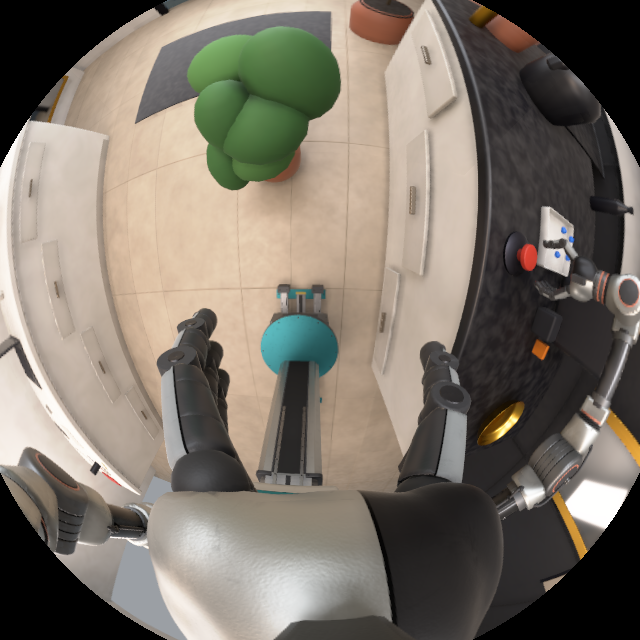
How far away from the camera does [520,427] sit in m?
0.731

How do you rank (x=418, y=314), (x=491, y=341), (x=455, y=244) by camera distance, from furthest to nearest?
(x=418, y=314) → (x=455, y=244) → (x=491, y=341)

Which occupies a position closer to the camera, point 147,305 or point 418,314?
point 418,314

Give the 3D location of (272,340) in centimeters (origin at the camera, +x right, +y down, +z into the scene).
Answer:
(-25.6, 11.1, 113.0)

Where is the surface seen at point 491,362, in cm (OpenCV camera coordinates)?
(53.1, 13.2, 50.3)

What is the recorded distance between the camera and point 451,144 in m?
0.418

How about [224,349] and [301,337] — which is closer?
[301,337]

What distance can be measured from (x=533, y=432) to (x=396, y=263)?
4.996ft

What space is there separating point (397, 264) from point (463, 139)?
2.297 ft

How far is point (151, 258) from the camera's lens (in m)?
1.144

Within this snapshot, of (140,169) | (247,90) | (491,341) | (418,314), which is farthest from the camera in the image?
(140,169)

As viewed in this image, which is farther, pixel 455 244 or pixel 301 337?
pixel 301 337

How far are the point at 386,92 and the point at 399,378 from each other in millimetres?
1741

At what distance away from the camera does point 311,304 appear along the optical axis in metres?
1.318

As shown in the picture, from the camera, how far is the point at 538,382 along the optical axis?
1.908 ft

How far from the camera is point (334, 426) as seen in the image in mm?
1787

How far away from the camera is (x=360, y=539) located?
0.018 metres

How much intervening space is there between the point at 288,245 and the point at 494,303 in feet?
3.454

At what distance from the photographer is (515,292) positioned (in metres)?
0.413

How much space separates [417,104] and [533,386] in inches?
52.98

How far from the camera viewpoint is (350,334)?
1407 mm

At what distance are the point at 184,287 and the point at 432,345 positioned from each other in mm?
1517

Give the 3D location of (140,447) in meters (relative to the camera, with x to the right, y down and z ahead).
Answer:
(-1.835, 1.304, 1.349)
